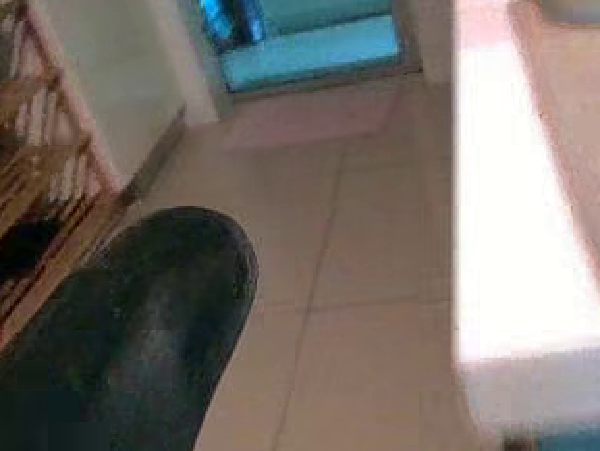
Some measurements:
**What is the direct line distance between pixel (568, 232) and pixel (141, 384) in meters? Answer in JSON.**
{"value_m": 0.224}

**Say the depth of pixel (141, 384). [meters] Answer in JSON.**
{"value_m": 0.075}

**Who is nearer to the camera, pixel (64, 421) or pixel (541, 307)? Answer in JSON.**
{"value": "pixel (64, 421)"}

**Next, the distance between pixel (587, 153) and pixel (541, 307). [meters] Answer in JSON.**
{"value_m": 0.098}

**Work out which of pixel (502, 268) and pixel (587, 153) is closer to the camera. Answer in JSON.**
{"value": "pixel (502, 268)"}

**Pixel (521, 313) — depth in meters? Answer in JSON.**
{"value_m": 0.242}

**For this image, is pixel (568, 232) less than 0.65 m away from the camera? Answer in JSON.**
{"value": true}

